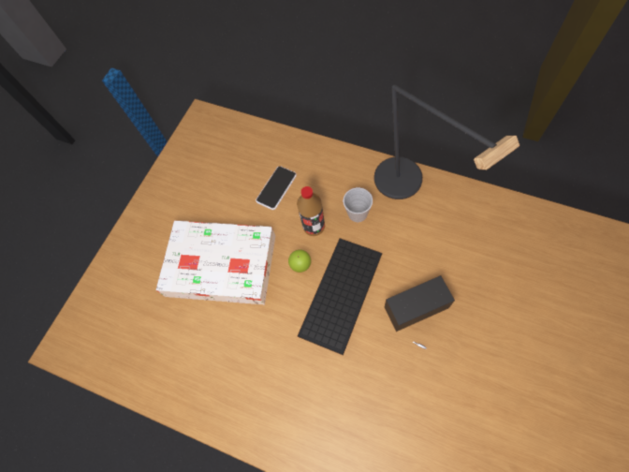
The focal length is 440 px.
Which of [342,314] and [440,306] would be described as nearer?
[440,306]

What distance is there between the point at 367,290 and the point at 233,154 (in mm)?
623

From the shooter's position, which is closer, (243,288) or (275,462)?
(275,462)

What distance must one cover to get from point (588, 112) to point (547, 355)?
196.4cm

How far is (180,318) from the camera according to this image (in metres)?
1.21

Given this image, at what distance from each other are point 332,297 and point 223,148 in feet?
2.03

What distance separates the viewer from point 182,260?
120.6cm

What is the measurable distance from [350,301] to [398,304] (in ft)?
0.46

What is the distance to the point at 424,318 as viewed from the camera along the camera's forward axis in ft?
3.73

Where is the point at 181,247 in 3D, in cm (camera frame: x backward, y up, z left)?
(-122.3, -3.2, 36.9)

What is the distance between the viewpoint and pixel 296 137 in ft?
4.66

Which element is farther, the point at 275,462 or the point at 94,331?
the point at 94,331

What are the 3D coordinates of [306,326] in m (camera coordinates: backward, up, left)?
(-1.149, -0.238, 0.021)

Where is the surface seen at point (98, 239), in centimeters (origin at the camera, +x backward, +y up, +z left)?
(-239.1, -1.8, 115.9)

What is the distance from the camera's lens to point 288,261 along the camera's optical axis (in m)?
1.20

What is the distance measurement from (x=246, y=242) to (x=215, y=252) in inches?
3.47

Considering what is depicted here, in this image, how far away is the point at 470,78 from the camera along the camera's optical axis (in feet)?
8.60

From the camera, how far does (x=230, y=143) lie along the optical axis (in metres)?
1.43

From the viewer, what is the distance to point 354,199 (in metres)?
1.27

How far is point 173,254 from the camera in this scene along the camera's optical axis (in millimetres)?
1217

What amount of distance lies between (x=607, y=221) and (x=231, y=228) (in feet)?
3.49
